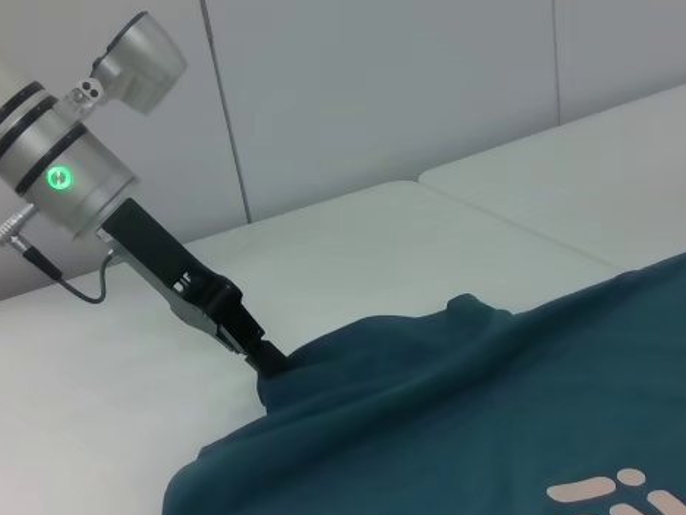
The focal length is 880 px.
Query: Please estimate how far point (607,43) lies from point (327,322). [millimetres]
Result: 543
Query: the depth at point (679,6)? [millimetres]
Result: 1029
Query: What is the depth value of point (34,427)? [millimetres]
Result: 593
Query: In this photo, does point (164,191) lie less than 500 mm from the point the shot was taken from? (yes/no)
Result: No.
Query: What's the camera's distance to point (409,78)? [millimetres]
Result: 925
